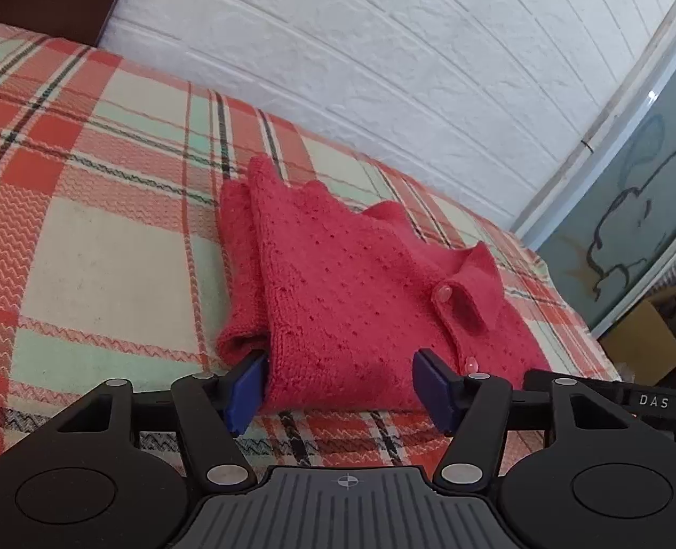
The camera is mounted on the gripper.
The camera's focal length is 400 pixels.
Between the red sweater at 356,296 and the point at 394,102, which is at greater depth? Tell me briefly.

the point at 394,102

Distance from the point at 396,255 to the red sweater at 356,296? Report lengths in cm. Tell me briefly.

Best guess: 6.1 cm.

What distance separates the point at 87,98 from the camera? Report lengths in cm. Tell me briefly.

Looks like 24.1 cm.

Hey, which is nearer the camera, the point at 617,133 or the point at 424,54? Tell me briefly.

The point at 424,54 is nearer the lens.

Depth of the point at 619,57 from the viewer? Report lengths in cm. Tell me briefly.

The depth is 55.9 cm.

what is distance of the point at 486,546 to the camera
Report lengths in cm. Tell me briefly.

I'd say 4.3 cm.

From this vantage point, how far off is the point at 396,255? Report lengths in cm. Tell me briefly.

25.3 cm from the camera.

